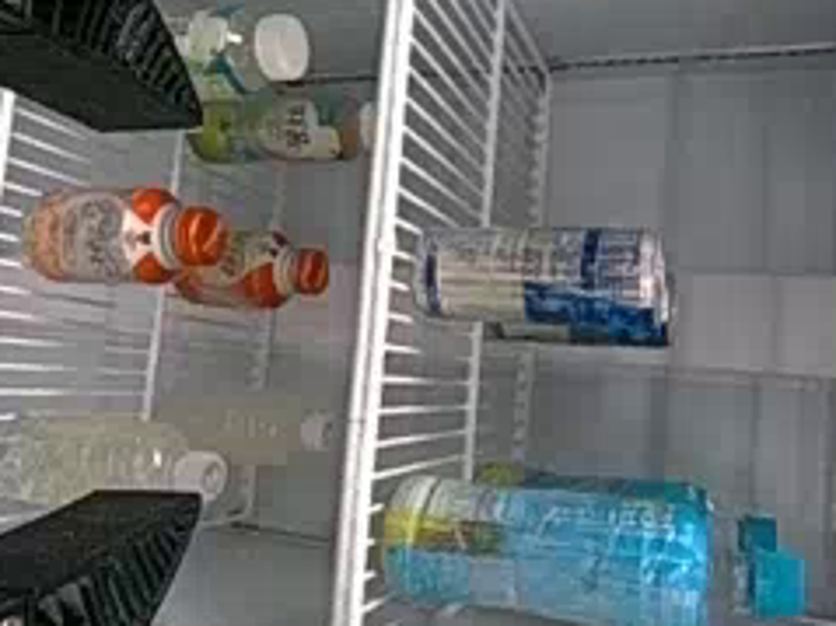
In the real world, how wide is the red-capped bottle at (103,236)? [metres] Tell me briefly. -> Probably around 0.058 m.
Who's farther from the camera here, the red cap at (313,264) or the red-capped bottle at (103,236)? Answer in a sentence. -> That's the red cap.
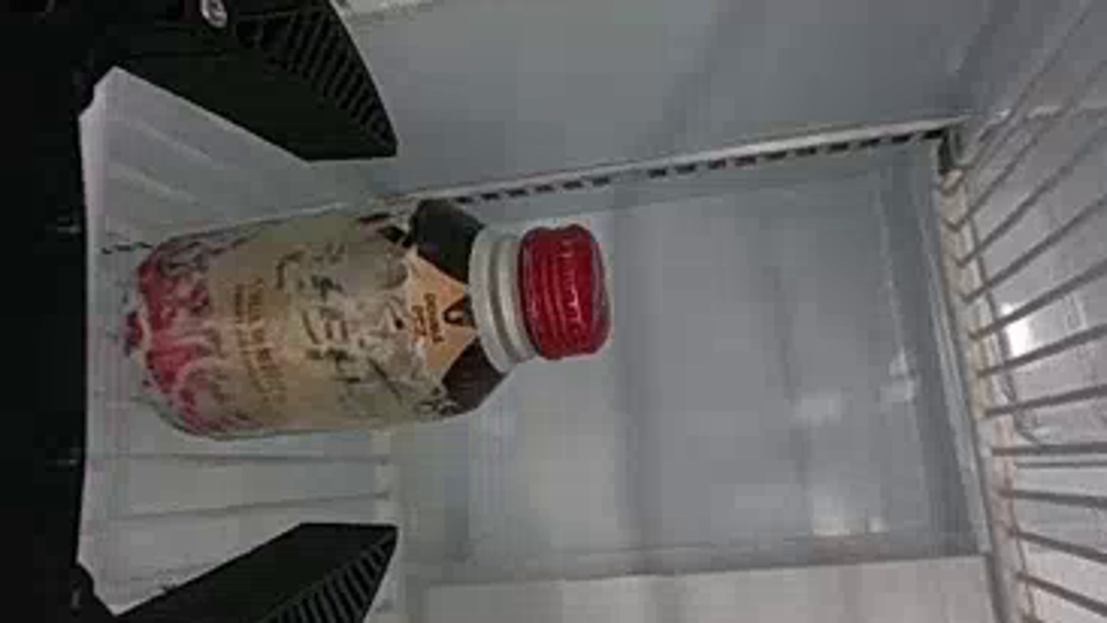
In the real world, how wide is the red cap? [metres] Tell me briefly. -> Probably around 0.024 m.
